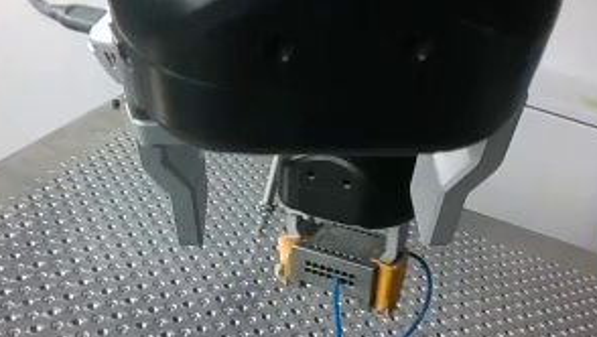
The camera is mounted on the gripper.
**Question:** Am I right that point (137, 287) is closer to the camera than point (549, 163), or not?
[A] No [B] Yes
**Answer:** [B] Yes

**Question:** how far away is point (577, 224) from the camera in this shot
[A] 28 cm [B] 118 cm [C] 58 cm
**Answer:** [B] 118 cm

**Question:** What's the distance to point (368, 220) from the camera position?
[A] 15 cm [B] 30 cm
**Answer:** [B] 30 cm

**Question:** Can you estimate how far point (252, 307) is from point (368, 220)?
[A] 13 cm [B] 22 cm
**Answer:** [B] 22 cm

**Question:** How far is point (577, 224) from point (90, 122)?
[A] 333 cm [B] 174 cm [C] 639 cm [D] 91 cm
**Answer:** [D] 91 cm

